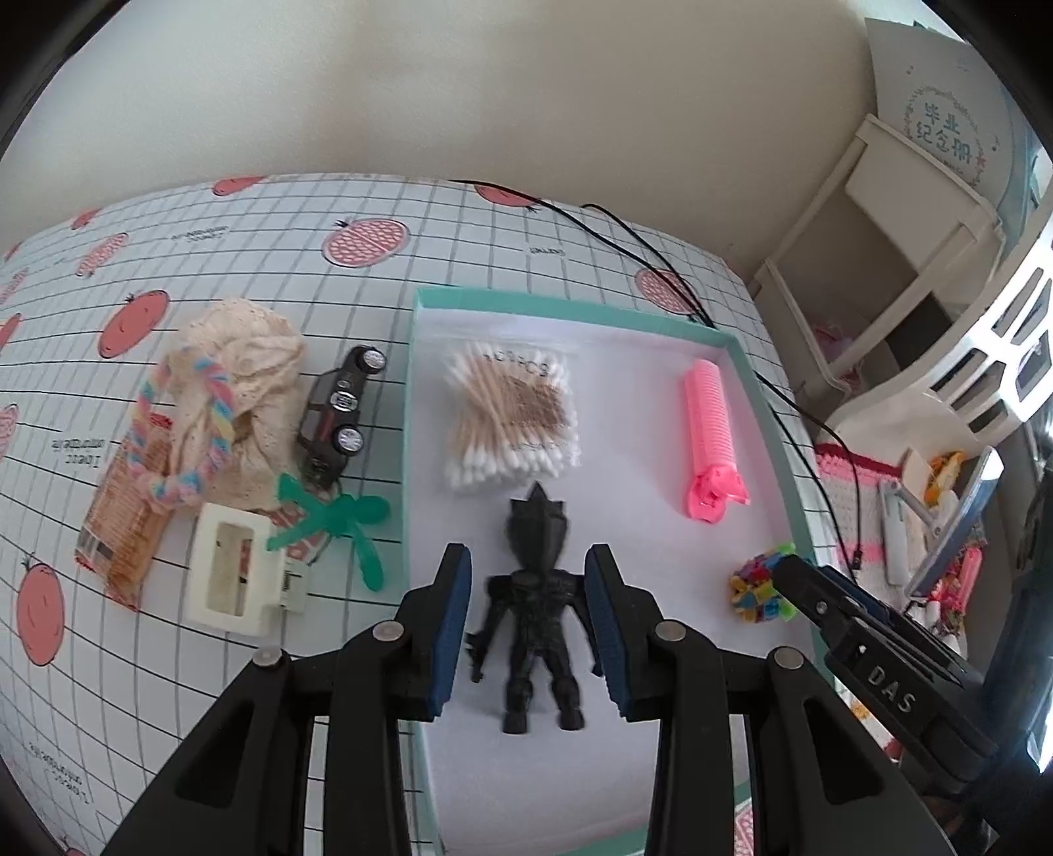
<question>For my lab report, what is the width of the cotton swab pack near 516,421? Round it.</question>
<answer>6 cm</answer>
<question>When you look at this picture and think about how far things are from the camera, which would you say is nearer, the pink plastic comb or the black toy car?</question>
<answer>The black toy car</answer>
